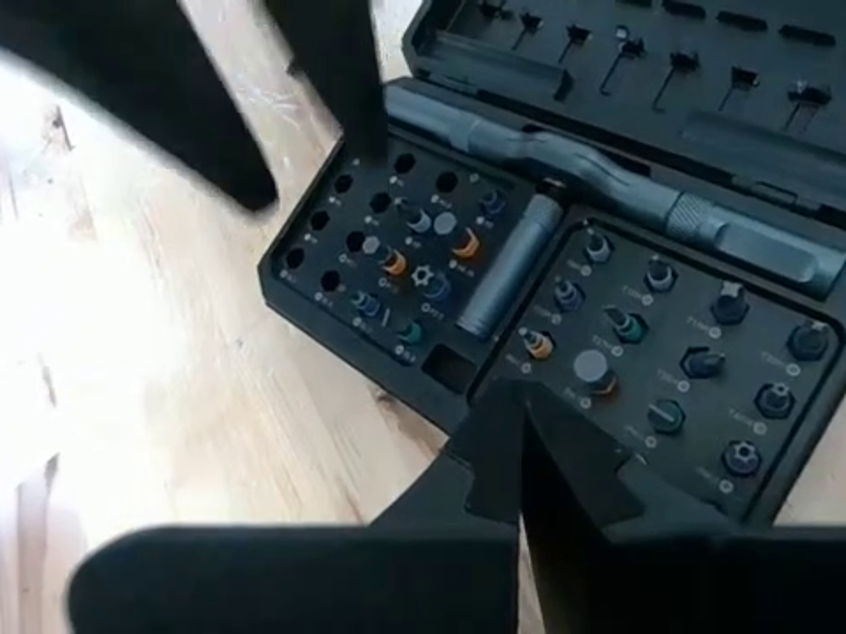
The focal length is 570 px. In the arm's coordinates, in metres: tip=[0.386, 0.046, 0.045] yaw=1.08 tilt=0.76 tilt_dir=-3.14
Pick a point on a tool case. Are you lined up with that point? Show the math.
Tool case: pixel (587, 289)
Spot straight below the gripper: (590, 439)
Gap right in the image ≈ 0.005 m
Gap up in the image ≈ 0.037 m
Image right, in the arm's axes = (cos(yaw), sin(yaw)) = (cos(1.08), sin(1.08)) = (0.471, 0.882)
Image up, in the arm's axes = (-sin(yaw), cos(yaw)) = (-0.882, 0.471)
Move = gap right · image right + gap up · image up = 0.005 · (0.471, 0.882) + 0.037 · (-0.882, 0.471) = (-0.030, 0.022) m
Goal = tip + move = (0.386, 0.046) + (-0.030, 0.022) = (0.356, 0.068) m
Distance to move = √((-0.030)² + 0.022²) = 0.037 m
Lined up (within 0.02 m)? 0.037 ≥ 0.02, so no
